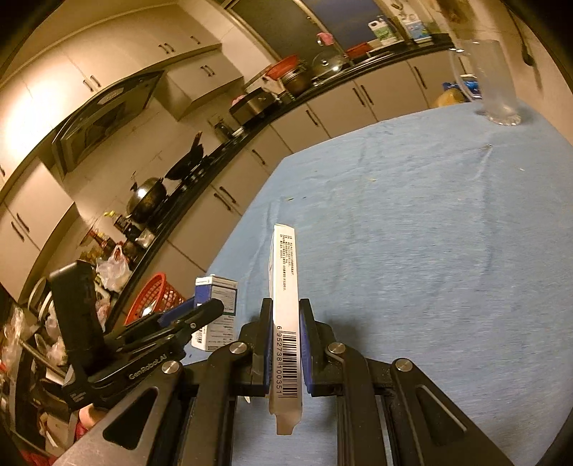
### How far from the camera would you say pixel (450, 272) is?
A. 15.1 centimetres
B. 9.9 centimetres
A

### How far from the camera would you say pixel (150, 192) is?
A. 104.6 centimetres
B. 68.3 centimetres
C. 160.1 centimetres
A

### How far from the camera would you say pixel (428, 186) is?
A. 71.8 centimetres
B. 40.1 centimetres
C. 22.4 centimetres
C

### How far from the camera would you say pixel (130, 279) is?
A. 41.8 centimetres
B. 76.9 centimetres
B

### How far from the camera would you say pixel (178, 92) is?
A. 248.8 centimetres
B. 121.8 centimetres
B

